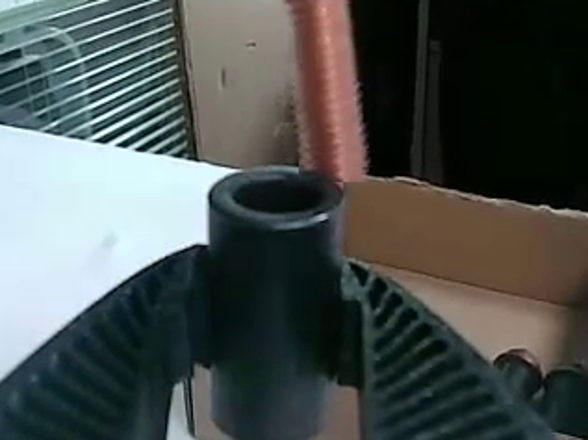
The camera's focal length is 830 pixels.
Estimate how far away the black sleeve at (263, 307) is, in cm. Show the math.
Physical size ≈ 2.2 cm
Edges: (206, 307), (345, 307)
Size in pixels = 345 - 206 = 139 px
Depth = focal length × physical size / size in pixels = 830 × 2.2 / 139 = 13.1 cm
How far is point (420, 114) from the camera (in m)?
1.241
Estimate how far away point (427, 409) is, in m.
0.098
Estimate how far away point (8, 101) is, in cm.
98.8
